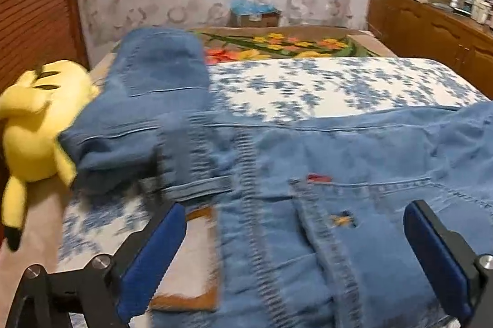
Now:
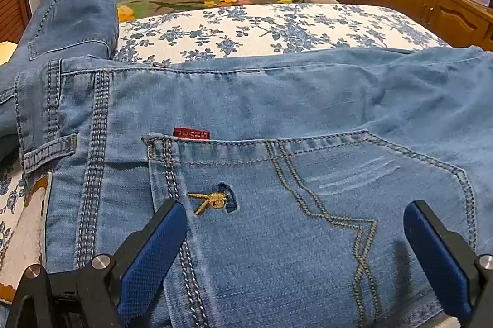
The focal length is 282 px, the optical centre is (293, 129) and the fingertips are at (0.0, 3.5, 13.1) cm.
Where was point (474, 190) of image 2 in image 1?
out of view
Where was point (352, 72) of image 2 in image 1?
[417, 131]
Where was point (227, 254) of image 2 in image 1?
[362, 256]
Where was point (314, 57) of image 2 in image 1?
[387, 117]
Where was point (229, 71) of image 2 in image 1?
[331, 129]
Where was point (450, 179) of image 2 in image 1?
[484, 211]
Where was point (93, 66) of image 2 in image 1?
[233, 121]
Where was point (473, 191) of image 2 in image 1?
out of view
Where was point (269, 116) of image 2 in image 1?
[365, 166]
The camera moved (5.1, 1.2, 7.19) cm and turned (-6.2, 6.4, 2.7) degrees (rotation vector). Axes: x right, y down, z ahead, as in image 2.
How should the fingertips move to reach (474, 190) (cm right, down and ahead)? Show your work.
Same point in image 1: out of view, so can't triangulate
Estimated depth: about 13.7 cm
Right of the camera: about 10.6 cm
Down from the camera: about 3.6 cm
Offset = (right, down, depth) - fingertips = (10.6, 3.6, 13.7) - (0.0, 3.5, 13.1) = (10.6, 0.1, 0.6) cm
Between the fingers? no
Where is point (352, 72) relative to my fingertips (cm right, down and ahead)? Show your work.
Same point in image 1: (417, 131)
Lens distortion: too large to triangulate
Estimated depth: about 22.0 cm
Right of the camera: about 4.7 cm
Down from the camera: about -4.6 cm
Offset = (right, down, depth) - fingertips = (4.7, -4.6, 22.0) - (0.0, 3.5, 13.1) = (4.7, -8.1, 8.9) cm
Between the fingers? no
